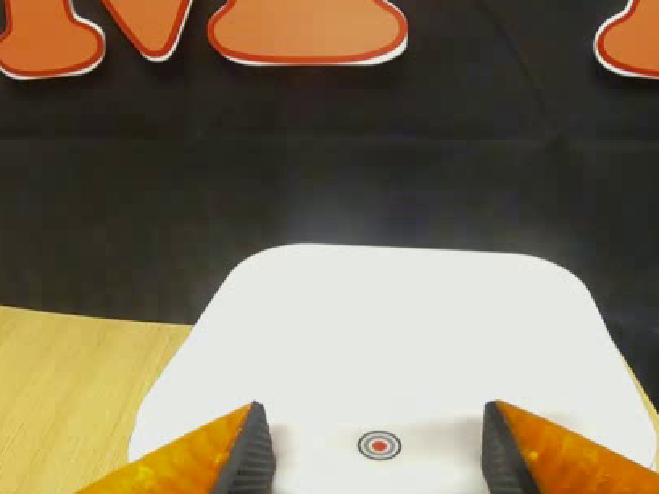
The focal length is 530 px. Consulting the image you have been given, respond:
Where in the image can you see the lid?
(389, 332)

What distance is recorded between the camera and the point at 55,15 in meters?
0.31

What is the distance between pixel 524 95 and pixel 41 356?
61.3 centimetres

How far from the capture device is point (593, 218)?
0.44 meters

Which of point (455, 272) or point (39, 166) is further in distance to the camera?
point (39, 166)

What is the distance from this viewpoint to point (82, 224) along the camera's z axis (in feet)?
1.59

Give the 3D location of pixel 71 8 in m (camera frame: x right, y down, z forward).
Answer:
(-0.198, -0.194, 0.310)

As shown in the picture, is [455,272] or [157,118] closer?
[455,272]

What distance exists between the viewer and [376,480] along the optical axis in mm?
161

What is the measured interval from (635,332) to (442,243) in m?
0.32

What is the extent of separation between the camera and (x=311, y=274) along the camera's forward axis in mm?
281

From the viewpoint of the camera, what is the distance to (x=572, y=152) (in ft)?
1.28

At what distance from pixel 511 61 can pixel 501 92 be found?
0.03 metres

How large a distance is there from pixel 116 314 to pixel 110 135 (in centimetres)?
29.2

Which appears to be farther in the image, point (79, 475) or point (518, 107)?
point (79, 475)

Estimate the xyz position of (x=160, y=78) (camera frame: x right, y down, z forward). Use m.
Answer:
(-0.132, -0.143, 0.359)

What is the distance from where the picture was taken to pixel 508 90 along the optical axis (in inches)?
13.91

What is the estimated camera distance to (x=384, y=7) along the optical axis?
310mm
